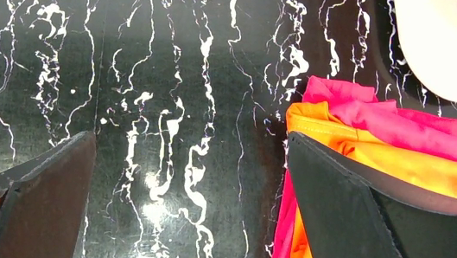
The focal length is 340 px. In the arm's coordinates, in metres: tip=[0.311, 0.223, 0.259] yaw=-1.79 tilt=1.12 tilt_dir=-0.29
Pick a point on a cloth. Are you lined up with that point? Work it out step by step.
Cloth: pixel (429, 168)
Going straight down, the gripper lands at: (158, 164)
Offset right in the image ≈ 0.271 m
Offset up in the image ≈ -0.007 m
Image right, in the arm's axes = (cos(yaw), sin(yaw)) = (cos(-1.79), sin(-1.79)) = (-0.217, -0.976)
Image up, in the arm's axes = (-sin(yaw), cos(yaw)) = (0.976, -0.217)
Move = offset right × image right + offset up × image up = 0.271 × (-0.217, -0.976) + (-0.007) × (0.976, -0.217) = (-0.066, -0.263) m
Target = tip + move = (0.311, 0.223) + (-0.066, -0.263) = (0.245, -0.040) m
Distance to move = √((-0.066)² + (-0.263)²) = 0.271 m
Lined up (within 0.02 m)? 0.271 ≥ 0.02, so no
